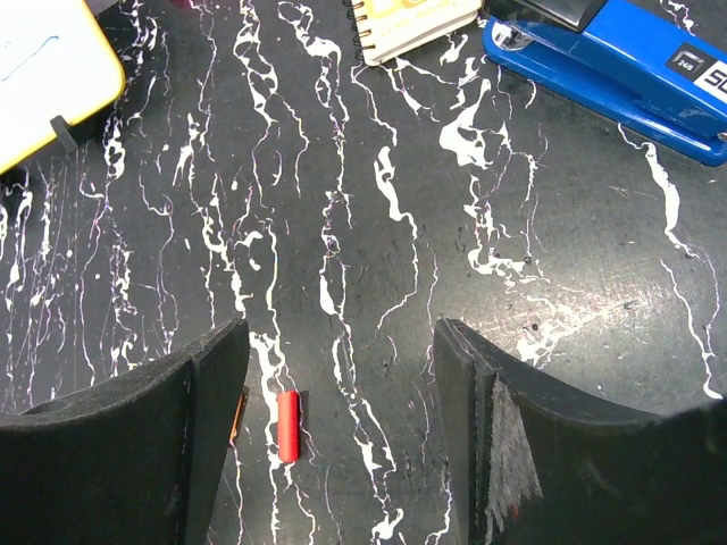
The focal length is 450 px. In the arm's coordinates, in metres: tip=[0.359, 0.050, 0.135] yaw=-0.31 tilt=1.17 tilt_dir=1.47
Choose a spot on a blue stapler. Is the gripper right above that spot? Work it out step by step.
Blue stapler: pixel (604, 53)
Spot straight below the gripper: (436, 351)
Offset right in the image: about 0.100 m
Offset up in the image: about 0.130 m
Image right, in the arm's axes = (cos(yaw), sin(yaw)) = (cos(-0.31), sin(-0.31)) = (0.952, -0.305)
Image up, in the arm's axes = (-sin(yaw), cos(yaw)) = (0.305, 0.952)
Move = offset right * image right + offset up * image up = 0.100 * (0.952, -0.305) + 0.130 * (0.305, 0.952) = (0.135, 0.093) m
Goal = tip + move = (0.359, 0.050) + (0.135, 0.093) = (0.494, 0.143) m
Length of the move = sqrt(0.135^2 + 0.093^2) = 0.164 m
Lined up (within 0.02 m)? 0.164 >= 0.02, so no
